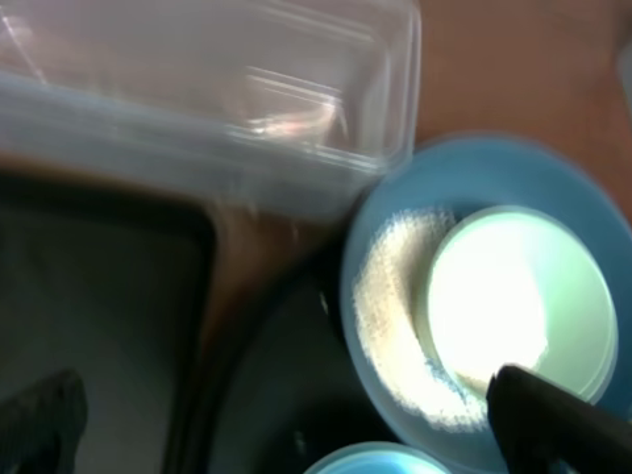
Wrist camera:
<question>Depth check: is the flat black tray located at column 21, row 290 in front of the surface at column 156, row 32 from the camera's point of view?
A) No
B) Yes</question>
<answer>B)</answer>
<question>Depth check: is the dish located at column 627, row 303 in front of the surface at column 364, row 178 from the camera's point of view?
A) No
B) Yes</question>
<answer>A)</answer>
<question>Depth check: is the surface at column 345, row 131 in front of the surface at column 16, row 195 from the camera's point of view?
A) No
B) Yes</question>
<answer>A)</answer>
<question>Depth check: is the surface at column 437, row 117 in front of the surface at column 543, row 158 from the camera's point of view?
A) No
B) Yes</question>
<answer>A)</answer>
<question>How far off is the surface at column 46, row 187 from whoever took this picture?
A) 0.270 meters
B) 0.109 meters
C) 0.172 meters</question>
<answer>A)</answer>
